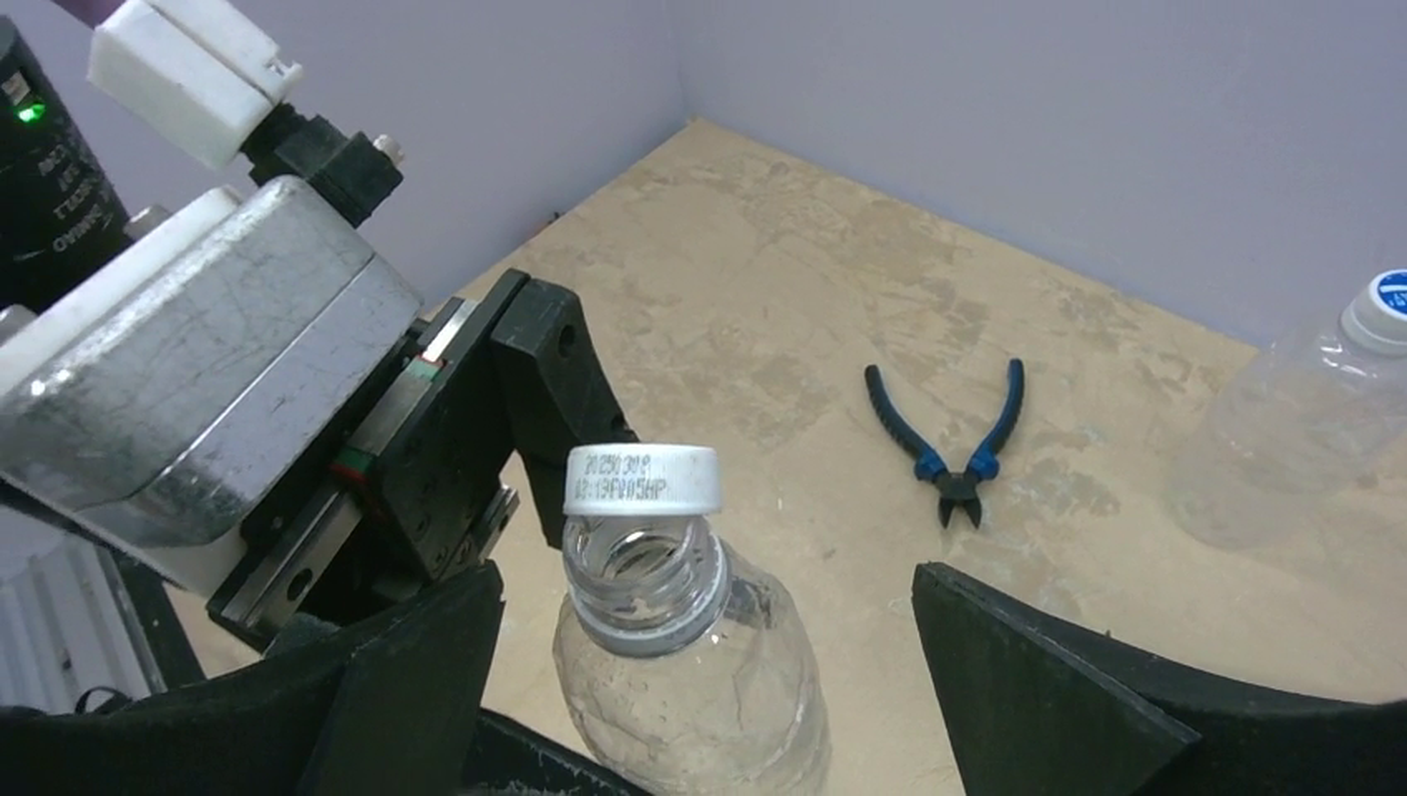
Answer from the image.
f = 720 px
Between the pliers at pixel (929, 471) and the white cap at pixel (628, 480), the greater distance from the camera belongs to the pliers.
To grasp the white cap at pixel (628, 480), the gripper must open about 13 millimeters.
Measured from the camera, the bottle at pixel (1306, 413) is 344 millimeters away.
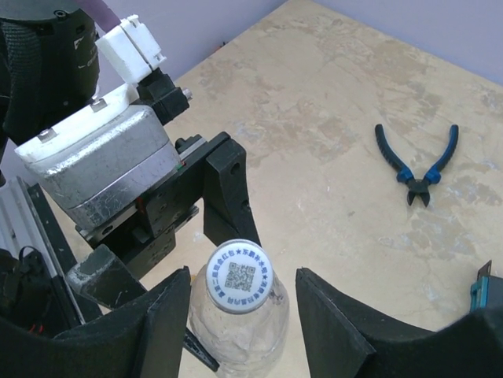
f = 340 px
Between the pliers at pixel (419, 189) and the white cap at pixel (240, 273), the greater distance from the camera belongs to the pliers.
